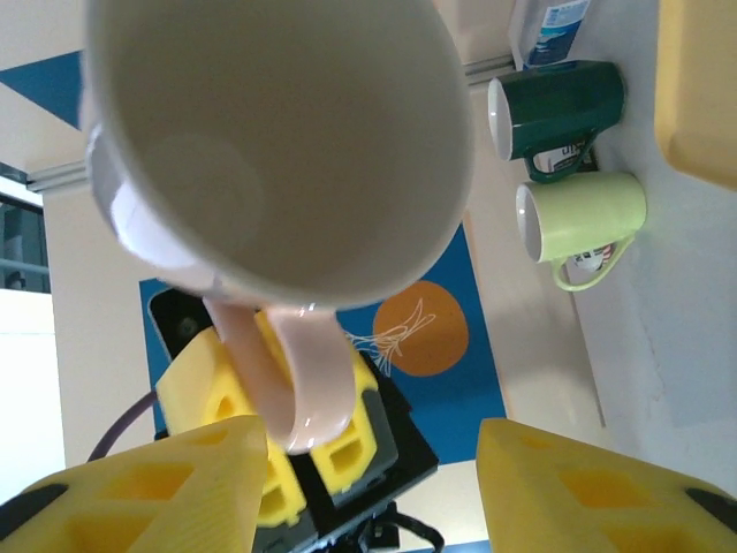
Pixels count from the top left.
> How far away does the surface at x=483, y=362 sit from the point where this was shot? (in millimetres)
It's about 753 millimetres away.
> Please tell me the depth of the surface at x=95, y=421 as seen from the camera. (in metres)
The depth is 0.835 metres.
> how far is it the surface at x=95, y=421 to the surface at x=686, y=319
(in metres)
It's about 0.932 metres.
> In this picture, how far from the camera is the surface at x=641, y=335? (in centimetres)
Roughly 48.6 centimetres.
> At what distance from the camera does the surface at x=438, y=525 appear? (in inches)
28.7 inches.
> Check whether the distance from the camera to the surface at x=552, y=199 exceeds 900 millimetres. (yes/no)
No
